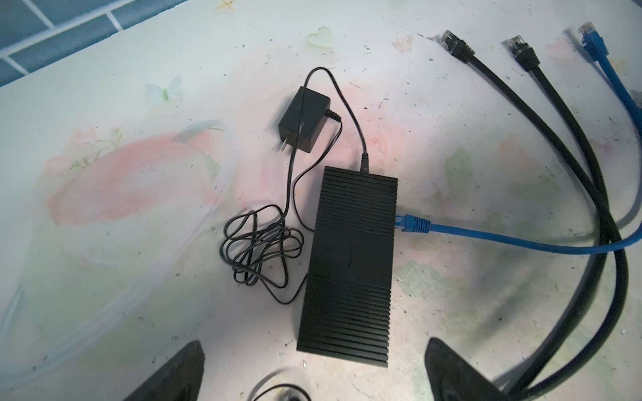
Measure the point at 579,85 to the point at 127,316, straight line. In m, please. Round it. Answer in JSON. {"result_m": 0.52}
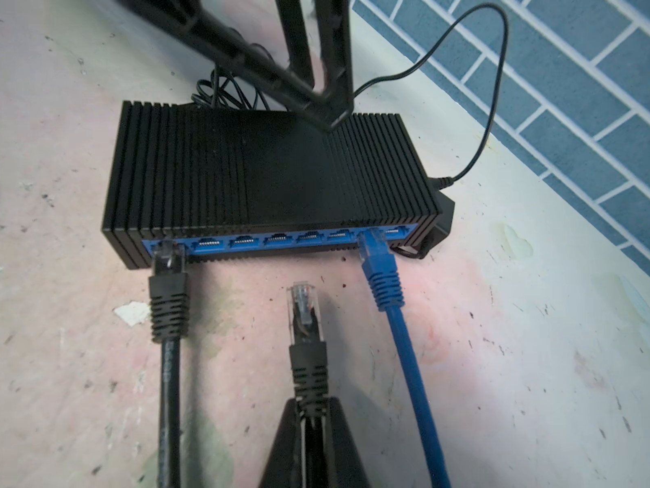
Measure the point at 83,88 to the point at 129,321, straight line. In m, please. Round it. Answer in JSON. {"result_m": 0.13}
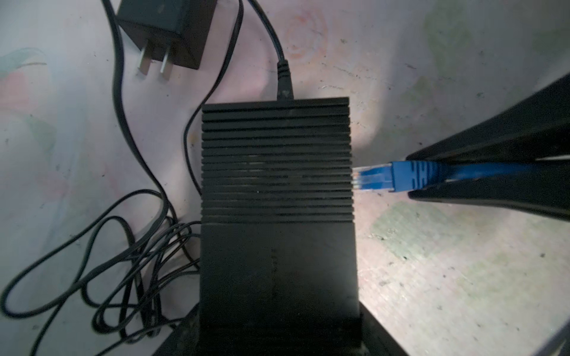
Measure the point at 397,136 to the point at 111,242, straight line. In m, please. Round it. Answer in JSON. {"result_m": 0.18}
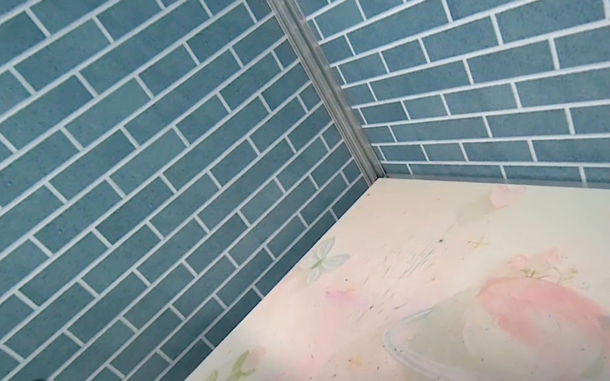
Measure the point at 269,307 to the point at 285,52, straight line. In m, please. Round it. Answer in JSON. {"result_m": 0.43}
